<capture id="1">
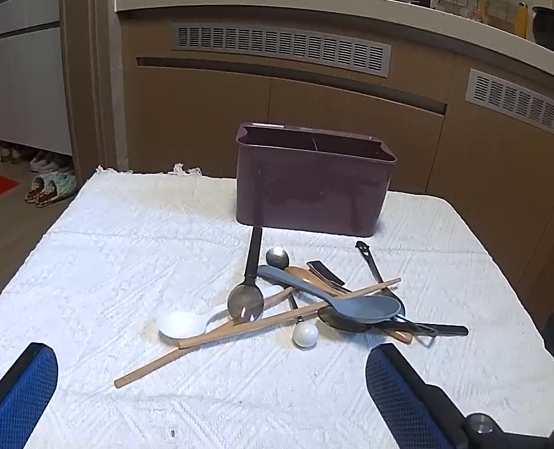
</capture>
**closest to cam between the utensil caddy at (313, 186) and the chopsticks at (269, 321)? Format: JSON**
{"result": "chopsticks"}

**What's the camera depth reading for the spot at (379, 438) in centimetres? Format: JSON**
{"result_cm": 23.1}

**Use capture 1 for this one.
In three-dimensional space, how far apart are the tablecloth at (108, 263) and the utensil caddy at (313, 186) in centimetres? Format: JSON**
{"result_cm": 24.9}

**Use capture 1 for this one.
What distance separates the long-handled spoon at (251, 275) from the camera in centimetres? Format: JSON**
{"result_cm": 36.3}

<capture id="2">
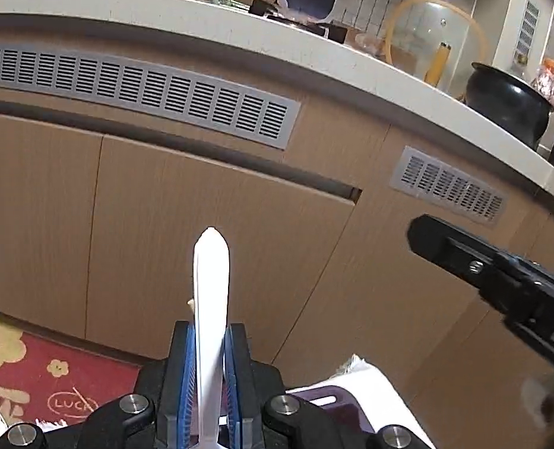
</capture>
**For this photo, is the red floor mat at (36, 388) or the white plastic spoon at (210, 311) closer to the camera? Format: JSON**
{"result": "white plastic spoon"}

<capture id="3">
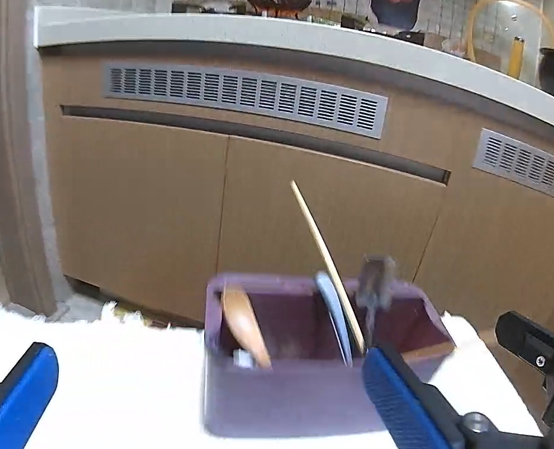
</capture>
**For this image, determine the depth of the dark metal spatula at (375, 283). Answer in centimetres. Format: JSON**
{"result_cm": 28.5}

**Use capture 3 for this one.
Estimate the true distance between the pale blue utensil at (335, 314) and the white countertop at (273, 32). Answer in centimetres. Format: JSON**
{"result_cm": 51.9}

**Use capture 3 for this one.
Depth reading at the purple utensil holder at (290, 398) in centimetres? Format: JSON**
{"result_cm": 23.4}

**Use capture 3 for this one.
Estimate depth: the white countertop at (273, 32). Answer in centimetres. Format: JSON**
{"result_cm": 59.4}

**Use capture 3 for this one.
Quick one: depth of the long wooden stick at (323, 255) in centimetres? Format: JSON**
{"result_cm": 29.2}

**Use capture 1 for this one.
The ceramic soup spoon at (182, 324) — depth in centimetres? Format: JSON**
{"result_cm": 30.3}

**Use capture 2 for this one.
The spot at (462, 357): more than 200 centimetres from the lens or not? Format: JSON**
{"result": false}

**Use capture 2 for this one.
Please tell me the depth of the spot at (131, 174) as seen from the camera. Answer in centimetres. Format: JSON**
{"result_cm": 57.8}

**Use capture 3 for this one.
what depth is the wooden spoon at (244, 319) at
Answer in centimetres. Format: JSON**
{"result_cm": 26.2}

